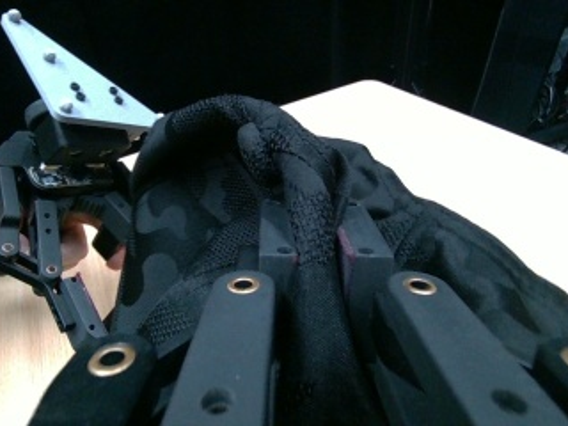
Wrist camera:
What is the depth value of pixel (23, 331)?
It's 0.307 m away.
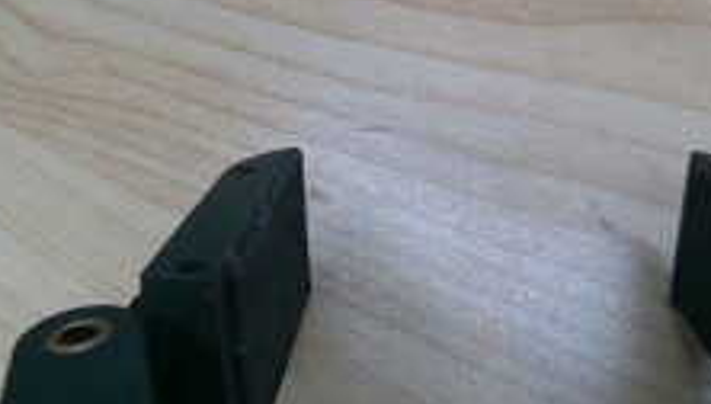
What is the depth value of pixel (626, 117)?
It's 0.117 m away.
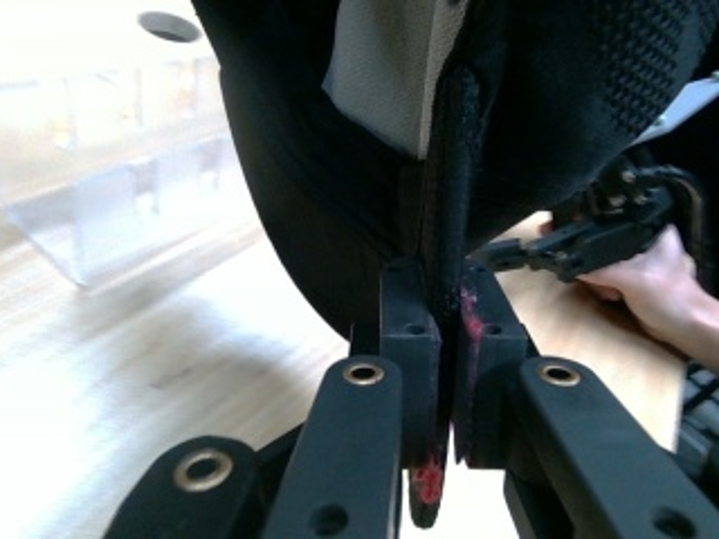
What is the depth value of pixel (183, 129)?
It's 0.323 m away.
